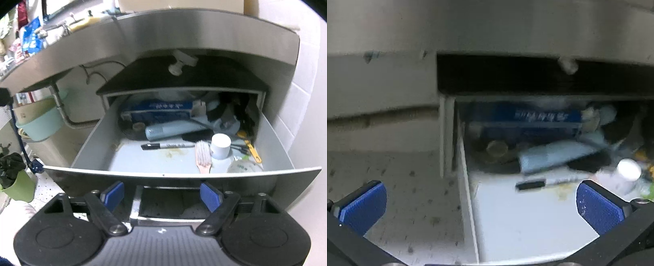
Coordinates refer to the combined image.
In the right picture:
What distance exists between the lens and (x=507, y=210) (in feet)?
1.498

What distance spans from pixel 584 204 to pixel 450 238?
80.9cm

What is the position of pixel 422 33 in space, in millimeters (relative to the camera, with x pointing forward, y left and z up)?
(275, 66, 96)

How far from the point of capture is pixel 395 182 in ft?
3.273

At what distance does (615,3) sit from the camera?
11.15 inches

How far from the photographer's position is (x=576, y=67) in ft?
1.579

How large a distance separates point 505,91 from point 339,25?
256 millimetres

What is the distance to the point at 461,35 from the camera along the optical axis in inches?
11.20

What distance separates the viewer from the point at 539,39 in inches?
11.84

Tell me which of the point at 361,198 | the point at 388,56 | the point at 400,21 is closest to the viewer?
the point at 361,198

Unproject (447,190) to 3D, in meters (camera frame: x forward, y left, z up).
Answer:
(1.004, 0.146, -0.199)

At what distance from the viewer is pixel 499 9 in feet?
0.888

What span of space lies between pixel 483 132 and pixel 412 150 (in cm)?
66.3

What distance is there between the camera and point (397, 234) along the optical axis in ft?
2.795

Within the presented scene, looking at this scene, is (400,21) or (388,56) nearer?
(400,21)

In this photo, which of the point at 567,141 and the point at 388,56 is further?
the point at 388,56

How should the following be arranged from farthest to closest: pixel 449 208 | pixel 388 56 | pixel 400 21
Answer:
1. pixel 449 208
2. pixel 388 56
3. pixel 400 21

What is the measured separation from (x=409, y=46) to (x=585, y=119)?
14.29 inches

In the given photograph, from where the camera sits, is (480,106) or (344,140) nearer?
(480,106)

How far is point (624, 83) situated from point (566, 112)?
0.124 meters

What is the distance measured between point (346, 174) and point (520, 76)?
2.643 ft

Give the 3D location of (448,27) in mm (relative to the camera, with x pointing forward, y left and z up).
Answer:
(276, 40, 101)

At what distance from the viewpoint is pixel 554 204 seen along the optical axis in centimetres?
47.1
